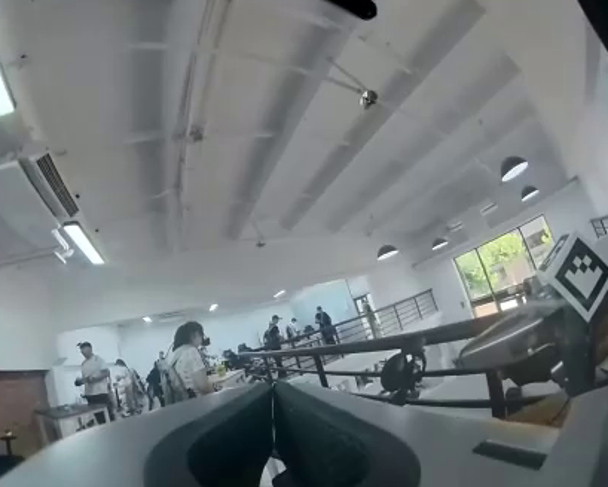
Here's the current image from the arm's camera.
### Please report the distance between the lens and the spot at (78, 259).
Approx. 2.76 m

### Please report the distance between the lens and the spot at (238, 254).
Approx. 4.50 m

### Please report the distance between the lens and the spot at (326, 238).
Approx. 5.75 m

